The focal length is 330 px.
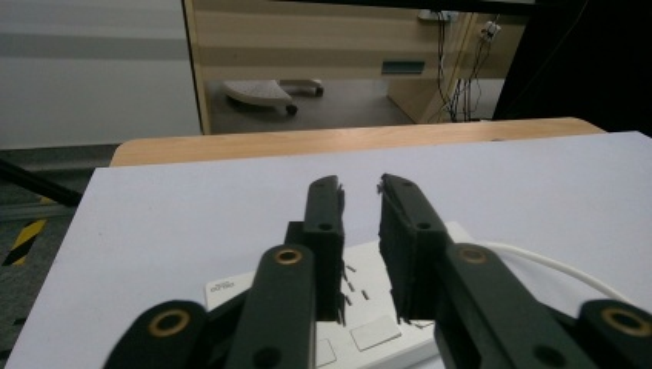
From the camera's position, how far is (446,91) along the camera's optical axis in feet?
5.35

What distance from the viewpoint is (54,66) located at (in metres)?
1.16

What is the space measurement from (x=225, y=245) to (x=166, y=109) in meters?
1.23

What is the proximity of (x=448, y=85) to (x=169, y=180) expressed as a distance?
1.55m

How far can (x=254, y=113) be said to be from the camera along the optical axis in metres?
1.84

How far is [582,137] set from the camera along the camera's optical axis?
1.697ft

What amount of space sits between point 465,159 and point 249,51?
1122 millimetres

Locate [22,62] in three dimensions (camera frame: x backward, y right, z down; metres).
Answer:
(-1.127, -1.033, -0.416)

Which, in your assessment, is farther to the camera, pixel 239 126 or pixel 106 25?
pixel 239 126

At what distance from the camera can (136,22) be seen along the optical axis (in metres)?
1.13

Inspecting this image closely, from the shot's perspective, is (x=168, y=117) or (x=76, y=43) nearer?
(x=76, y=43)

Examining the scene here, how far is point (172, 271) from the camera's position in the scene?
254 millimetres

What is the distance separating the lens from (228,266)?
26.3cm

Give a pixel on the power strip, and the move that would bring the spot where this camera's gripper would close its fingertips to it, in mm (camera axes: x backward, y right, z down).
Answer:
[362,335], offset (-87, 12, 84)

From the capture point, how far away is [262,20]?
1.25 meters

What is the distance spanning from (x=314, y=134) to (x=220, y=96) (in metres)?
1.67

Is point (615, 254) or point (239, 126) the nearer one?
point (615, 254)

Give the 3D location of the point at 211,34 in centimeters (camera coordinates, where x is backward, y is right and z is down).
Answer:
(-123.8, -42.8, -56.0)
